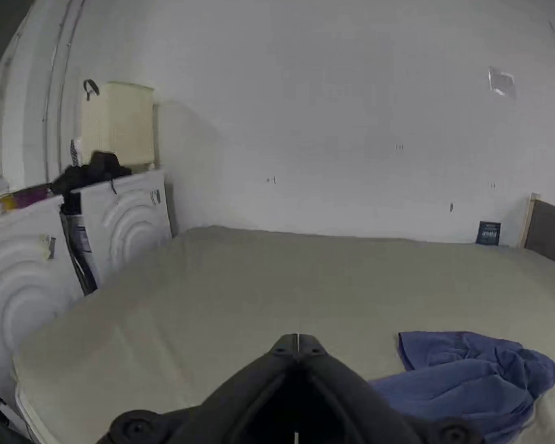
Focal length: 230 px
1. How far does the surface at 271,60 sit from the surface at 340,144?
0.582 m
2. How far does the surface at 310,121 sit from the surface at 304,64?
0.314 m
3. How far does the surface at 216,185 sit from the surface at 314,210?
0.567 m
